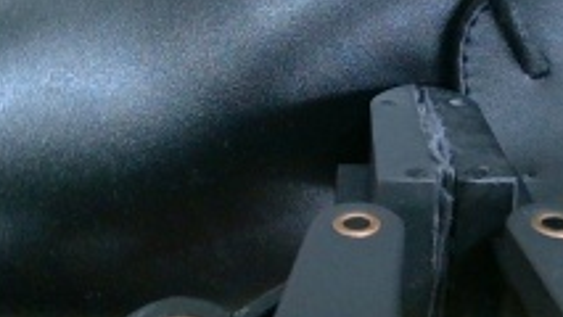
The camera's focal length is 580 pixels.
How far does the camera sit from pixel column 381, row 91? Reply in plain English.
Answer:
Depth: 11.6 cm.
Guess how far pixel column 461, row 88 is from the lens. Reply in plain English.
Answer:
It's roughly 11.4 cm from the lens.
distance camera pixel column 442, row 72
Reply in plain English.
Answer:
Close to 11.6 cm.
